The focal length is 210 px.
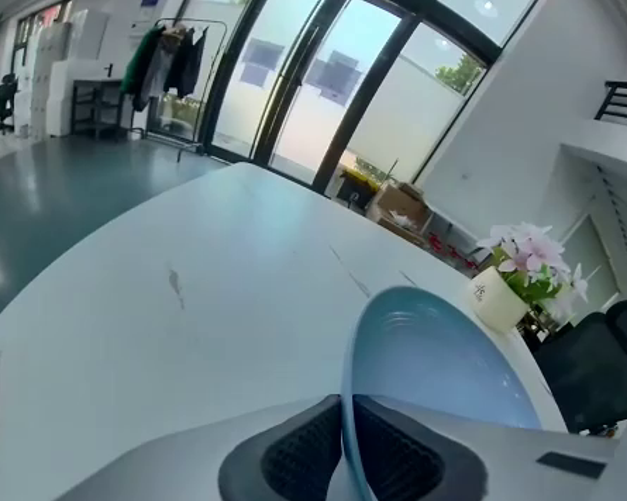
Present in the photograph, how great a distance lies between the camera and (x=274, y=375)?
0.118m

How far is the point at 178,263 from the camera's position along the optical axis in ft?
0.529

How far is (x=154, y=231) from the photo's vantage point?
180 millimetres

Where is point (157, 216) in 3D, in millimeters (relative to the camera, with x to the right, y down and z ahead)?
(-157, -39, 197)

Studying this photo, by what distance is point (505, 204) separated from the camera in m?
1.922

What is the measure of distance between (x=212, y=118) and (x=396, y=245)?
2872 mm

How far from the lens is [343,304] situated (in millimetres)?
195

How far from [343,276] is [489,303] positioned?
29.0cm

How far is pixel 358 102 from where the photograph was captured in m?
2.065

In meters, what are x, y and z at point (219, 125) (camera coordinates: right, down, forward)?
(-1.142, -1.513, 2.400)

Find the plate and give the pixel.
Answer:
(443, 360)

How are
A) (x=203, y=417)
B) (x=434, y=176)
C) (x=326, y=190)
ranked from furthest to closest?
(x=326, y=190), (x=434, y=176), (x=203, y=417)

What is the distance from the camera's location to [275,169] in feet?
8.425

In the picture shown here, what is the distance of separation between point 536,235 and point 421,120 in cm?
242.2

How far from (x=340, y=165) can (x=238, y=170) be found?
227.3 cm

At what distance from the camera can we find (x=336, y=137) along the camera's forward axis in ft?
7.463

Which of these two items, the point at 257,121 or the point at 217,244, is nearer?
the point at 217,244

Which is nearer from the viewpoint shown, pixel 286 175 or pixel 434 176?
pixel 434 176
